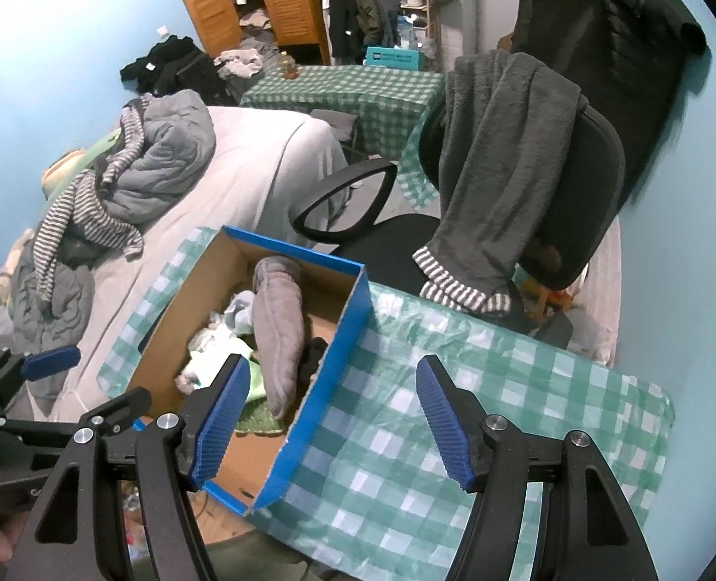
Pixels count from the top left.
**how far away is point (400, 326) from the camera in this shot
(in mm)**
424 millimetres

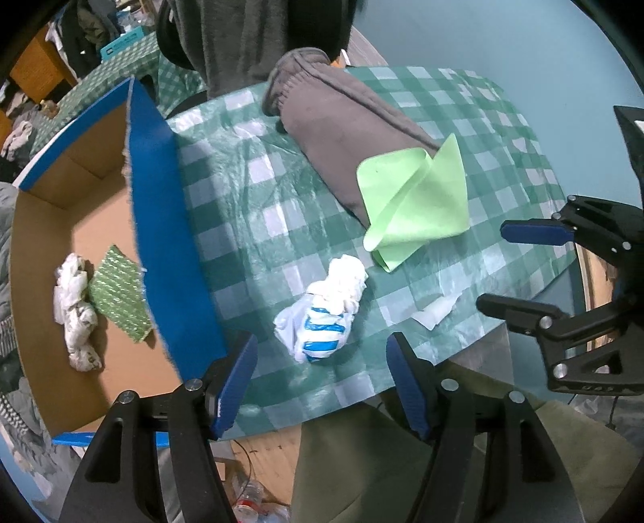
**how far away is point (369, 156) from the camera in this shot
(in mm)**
183 millimetres

